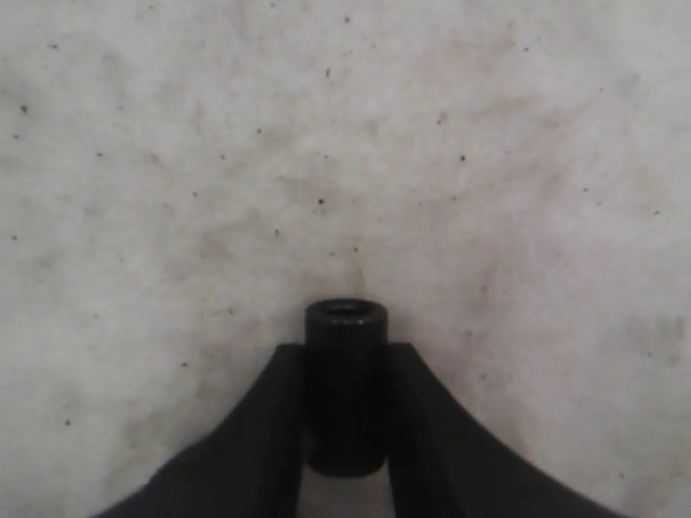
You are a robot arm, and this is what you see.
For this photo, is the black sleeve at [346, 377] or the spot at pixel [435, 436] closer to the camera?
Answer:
The spot at pixel [435, 436]
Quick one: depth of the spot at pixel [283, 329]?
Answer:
12.3 centimeters
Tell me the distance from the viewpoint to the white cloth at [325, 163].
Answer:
11.8 centimeters
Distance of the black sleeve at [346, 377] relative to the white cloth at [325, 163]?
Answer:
4.6 centimeters
